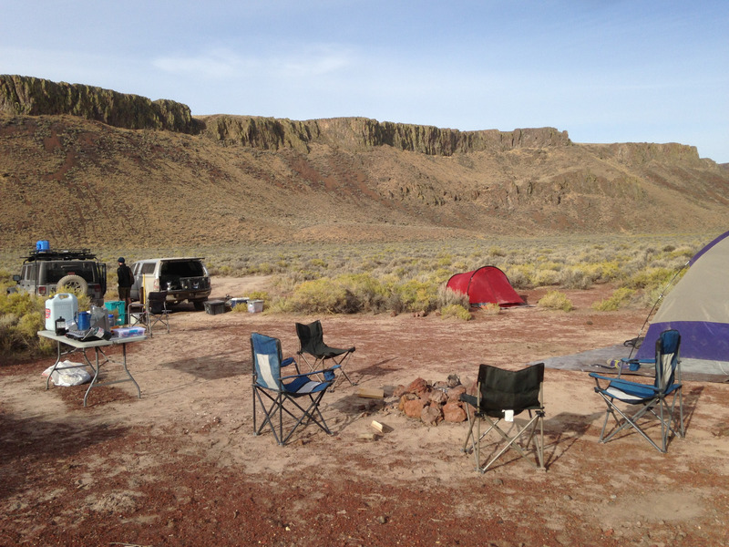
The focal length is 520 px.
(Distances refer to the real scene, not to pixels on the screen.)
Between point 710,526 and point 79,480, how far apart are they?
480cm

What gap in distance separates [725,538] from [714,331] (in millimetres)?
4811

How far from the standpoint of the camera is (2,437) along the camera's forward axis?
5.32 m

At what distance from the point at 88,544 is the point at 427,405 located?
11.6 ft

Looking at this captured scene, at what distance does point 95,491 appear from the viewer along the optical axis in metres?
4.16

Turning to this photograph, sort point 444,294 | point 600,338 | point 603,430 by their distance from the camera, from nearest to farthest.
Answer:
point 603,430
point 600,338
point 444,294

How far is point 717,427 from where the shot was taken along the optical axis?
211 inches

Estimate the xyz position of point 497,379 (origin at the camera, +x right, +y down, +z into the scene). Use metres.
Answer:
(1.15, 0.92, 4.53)

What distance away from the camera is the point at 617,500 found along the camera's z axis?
3.95 metres

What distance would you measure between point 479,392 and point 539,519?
42.8 inches

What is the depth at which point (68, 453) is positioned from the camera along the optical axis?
4910 millimetres

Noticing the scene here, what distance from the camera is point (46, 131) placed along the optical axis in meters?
62.9

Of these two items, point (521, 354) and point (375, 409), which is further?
point (521, 354)

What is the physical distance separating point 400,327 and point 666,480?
25.1 ft

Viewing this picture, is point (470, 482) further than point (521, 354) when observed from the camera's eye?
No

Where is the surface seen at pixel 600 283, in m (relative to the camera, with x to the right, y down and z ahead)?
(8.41, 0.34, 18.53)

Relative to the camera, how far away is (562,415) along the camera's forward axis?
5867 millimetres

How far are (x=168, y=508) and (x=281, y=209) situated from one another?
6882 centimetres

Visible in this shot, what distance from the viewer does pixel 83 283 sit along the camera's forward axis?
1178 cm

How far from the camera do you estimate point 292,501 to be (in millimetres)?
4008

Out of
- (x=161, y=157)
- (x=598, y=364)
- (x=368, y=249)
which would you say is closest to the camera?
(x=598, y=364)

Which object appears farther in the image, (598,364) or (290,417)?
(598,364)

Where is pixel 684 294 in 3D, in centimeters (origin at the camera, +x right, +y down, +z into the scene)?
(471, 30, 766)
